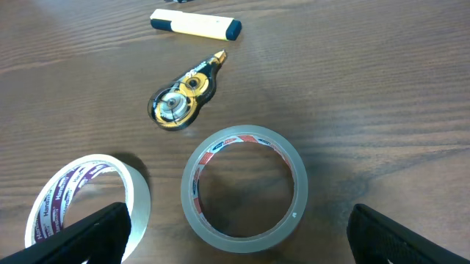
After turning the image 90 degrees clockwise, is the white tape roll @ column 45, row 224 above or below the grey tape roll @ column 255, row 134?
above
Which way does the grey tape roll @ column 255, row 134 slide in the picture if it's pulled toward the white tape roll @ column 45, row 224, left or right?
left
